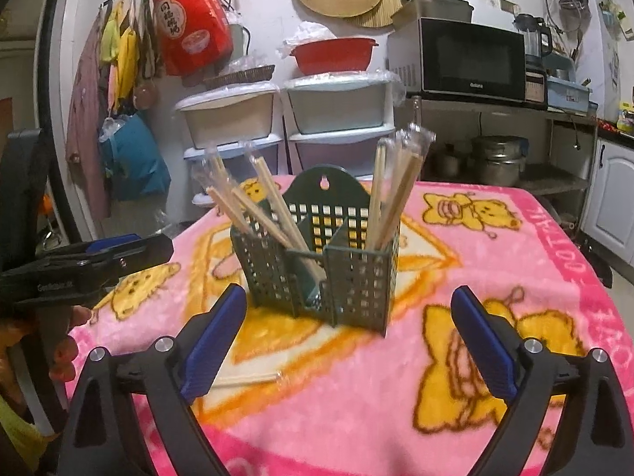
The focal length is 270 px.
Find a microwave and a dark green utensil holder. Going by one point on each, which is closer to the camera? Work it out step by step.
Microwave: pixel (440, 58), depth ≈ 71.5 cm
Dark green utensil holder: pixel (354, 294), depth ≈ 26.3 cm
Compare the depths: 26.3 < 71.5
Answer: dark green utensil holder
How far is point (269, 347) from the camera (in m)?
0.260
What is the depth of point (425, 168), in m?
1.146
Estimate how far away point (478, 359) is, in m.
0.081
